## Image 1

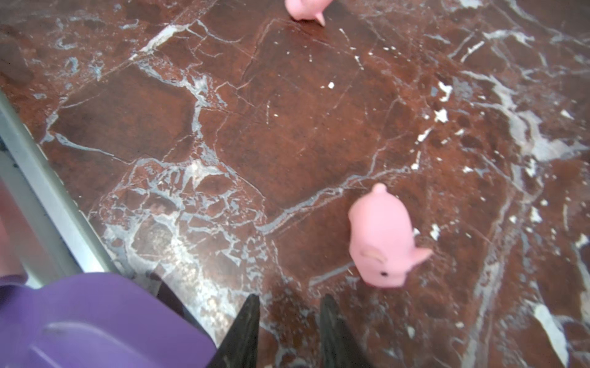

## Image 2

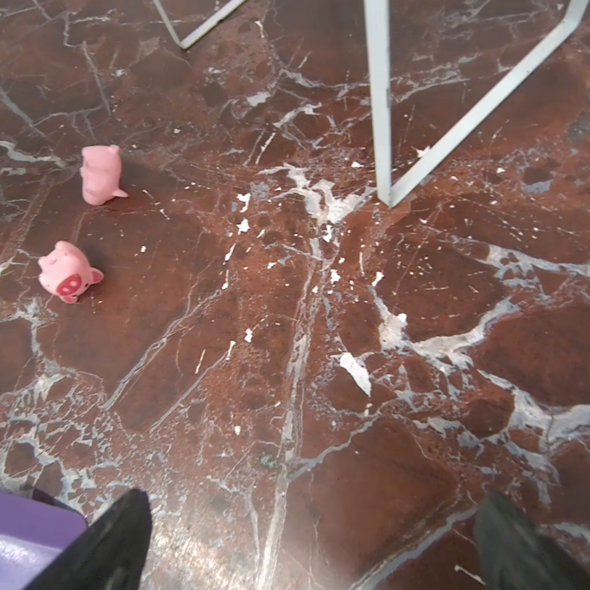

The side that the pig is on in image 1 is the right.
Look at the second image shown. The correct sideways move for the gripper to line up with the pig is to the left.
